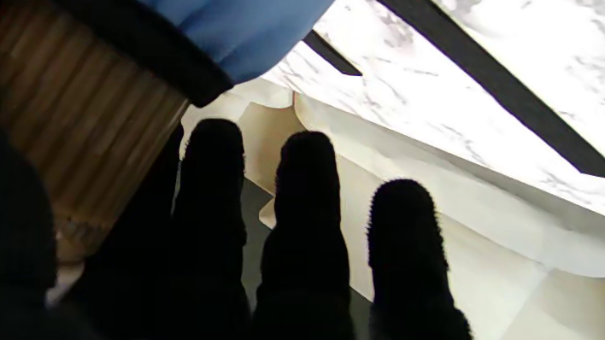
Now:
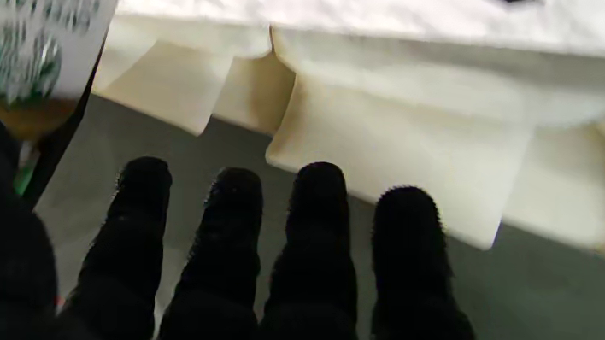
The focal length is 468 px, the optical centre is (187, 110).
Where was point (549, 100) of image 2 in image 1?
[571, 243]
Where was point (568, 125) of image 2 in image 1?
[586, 274]
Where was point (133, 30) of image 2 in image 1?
hidden
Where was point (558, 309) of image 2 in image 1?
out of view
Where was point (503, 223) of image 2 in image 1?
out of view
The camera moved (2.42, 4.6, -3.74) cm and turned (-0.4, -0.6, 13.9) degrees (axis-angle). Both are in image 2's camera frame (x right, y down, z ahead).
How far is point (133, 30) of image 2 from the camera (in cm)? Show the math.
Match in image 1: hidden, so can't triangulate
Estimated depth ≈ 94.4 cm
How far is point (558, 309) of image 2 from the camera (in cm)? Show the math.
Match in image 1: out of view, so can't triangulate
Estimated depth ≈ 48.4 cm
